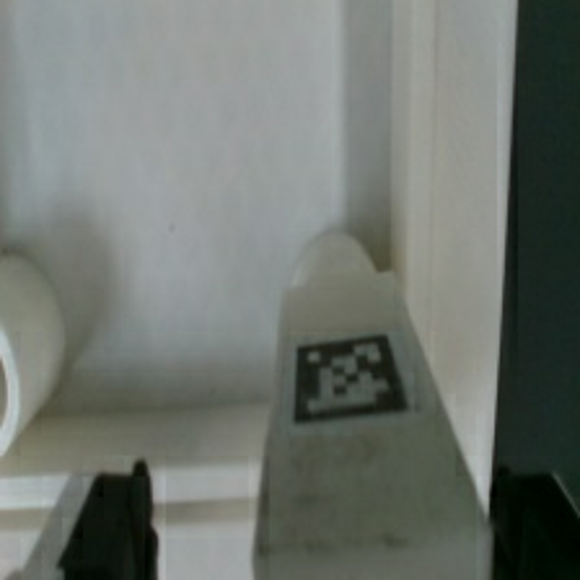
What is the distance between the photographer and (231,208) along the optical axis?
13.7 cm

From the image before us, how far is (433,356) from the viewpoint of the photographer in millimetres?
119

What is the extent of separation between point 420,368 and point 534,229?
0.085 m

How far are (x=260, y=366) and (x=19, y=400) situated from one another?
0.242 ft

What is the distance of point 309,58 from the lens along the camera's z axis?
129 mm

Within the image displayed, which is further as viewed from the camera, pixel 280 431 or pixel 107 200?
pixel 107 200

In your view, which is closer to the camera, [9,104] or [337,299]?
[337,299]

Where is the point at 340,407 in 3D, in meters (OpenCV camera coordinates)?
(0.009, 0.013, 0.075)

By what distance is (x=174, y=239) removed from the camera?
13.9cm

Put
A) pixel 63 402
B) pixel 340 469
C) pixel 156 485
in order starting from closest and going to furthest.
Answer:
pixel 340 469, pixel 156 485, pixel 63 402

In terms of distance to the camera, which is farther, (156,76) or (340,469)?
(156,76)

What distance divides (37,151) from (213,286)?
0.203ft

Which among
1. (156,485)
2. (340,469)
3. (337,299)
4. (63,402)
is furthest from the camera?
(63,402)

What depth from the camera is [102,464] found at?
0.131m

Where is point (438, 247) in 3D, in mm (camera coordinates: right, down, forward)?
(40, -6, 113)

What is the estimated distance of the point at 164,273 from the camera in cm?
14.1

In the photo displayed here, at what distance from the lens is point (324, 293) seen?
108 millimetres

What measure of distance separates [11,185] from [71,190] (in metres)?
0.020

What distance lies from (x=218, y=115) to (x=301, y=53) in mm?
29

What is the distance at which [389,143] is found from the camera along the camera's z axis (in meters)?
0.133

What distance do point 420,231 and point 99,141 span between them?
0.102m

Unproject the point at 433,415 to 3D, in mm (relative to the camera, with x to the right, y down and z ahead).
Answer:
(24, 13, 71)

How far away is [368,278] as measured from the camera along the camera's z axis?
0.110 metres
